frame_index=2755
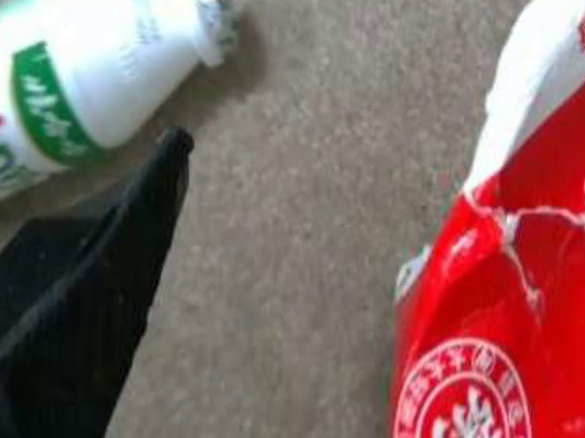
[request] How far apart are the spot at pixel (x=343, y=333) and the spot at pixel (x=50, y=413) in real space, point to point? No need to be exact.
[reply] 143mm
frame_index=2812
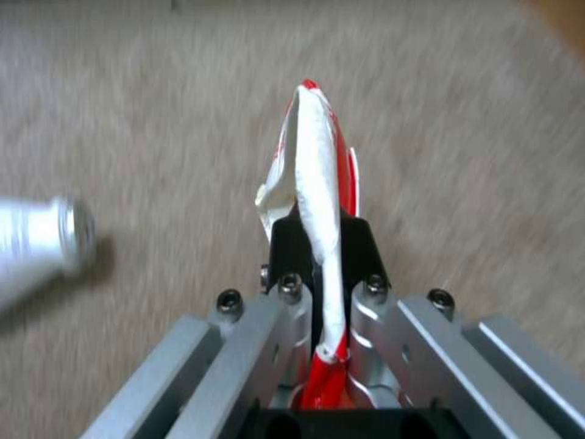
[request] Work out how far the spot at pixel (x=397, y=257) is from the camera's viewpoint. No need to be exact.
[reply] 170mm
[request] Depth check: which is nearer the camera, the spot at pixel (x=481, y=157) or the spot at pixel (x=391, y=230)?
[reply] The spot at pixel (x=391, y=230)
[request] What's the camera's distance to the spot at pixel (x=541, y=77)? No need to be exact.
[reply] 275mm
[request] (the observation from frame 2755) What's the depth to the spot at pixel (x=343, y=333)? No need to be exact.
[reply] 221mm
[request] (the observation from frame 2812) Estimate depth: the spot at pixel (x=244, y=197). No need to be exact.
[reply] 189mm
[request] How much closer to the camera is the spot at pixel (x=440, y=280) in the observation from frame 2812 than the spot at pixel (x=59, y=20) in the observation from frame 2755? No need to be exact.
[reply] 65mm
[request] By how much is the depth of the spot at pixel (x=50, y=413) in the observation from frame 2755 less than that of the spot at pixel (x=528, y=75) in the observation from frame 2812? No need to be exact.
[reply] 186mm
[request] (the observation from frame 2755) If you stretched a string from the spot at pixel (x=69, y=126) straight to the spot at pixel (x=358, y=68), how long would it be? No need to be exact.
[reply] 108mm
